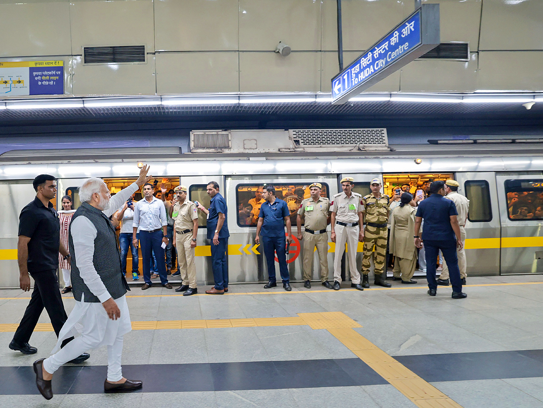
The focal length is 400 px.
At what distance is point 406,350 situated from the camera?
12.7 ft

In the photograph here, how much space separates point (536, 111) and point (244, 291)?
30.0ft

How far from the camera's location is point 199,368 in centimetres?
349

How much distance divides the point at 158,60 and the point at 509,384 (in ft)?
26.0

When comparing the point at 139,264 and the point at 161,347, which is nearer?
the point at 161,347

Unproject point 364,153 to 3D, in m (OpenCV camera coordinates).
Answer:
(1.79, -0.97, 7.60)

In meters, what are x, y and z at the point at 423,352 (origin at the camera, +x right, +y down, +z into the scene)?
(1.47, 1.43, 3.83)

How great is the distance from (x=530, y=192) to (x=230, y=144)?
5.94 m

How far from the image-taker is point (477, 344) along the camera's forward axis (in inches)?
159

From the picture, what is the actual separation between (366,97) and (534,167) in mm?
3537

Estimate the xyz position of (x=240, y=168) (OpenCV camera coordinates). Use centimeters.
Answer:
(-56, -65, 729)

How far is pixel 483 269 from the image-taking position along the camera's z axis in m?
7.60

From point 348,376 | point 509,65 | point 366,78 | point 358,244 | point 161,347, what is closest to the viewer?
point 348,376

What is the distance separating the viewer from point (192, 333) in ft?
14.7

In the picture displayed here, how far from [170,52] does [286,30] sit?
2.46 metres

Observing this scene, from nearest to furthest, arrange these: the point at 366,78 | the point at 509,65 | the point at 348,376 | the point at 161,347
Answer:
1. the point at 348,376
2. the point at 161,347
3. the point at 366,78
4. the point at 509,65

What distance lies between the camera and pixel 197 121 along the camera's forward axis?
9.90 meters

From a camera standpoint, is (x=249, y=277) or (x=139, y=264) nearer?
(x=249, y=277)

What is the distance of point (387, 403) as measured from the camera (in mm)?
2828

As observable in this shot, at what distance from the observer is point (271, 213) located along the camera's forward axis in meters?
6.78

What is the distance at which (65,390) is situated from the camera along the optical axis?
3105 mm

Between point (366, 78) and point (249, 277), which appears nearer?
point (366, 78)

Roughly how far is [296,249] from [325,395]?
4.36 m
